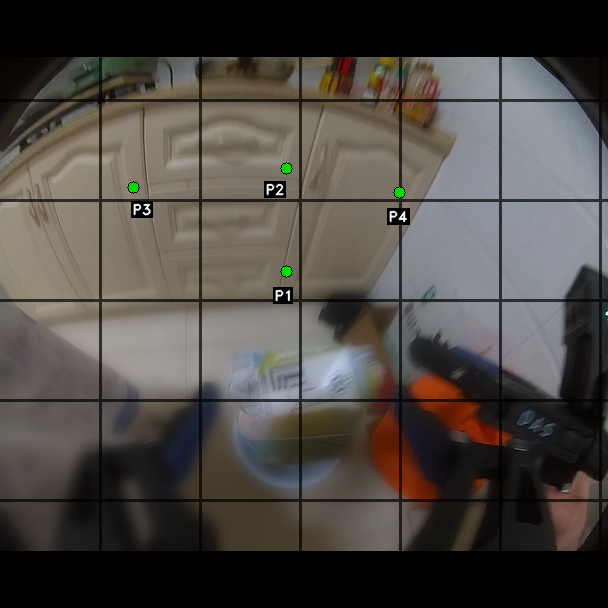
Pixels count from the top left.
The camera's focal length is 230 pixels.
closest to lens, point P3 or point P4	point P3
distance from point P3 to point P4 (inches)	22
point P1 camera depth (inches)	25
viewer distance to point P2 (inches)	15
